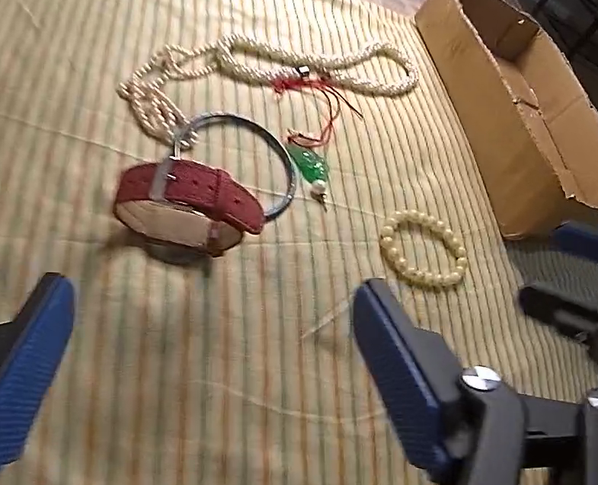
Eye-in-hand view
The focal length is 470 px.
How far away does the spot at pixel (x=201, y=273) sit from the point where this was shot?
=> Maybe 0.219 m.
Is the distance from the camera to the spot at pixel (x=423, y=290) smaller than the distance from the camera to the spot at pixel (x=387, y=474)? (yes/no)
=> No.
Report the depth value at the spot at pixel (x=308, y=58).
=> Its depth is about 0.320 m.
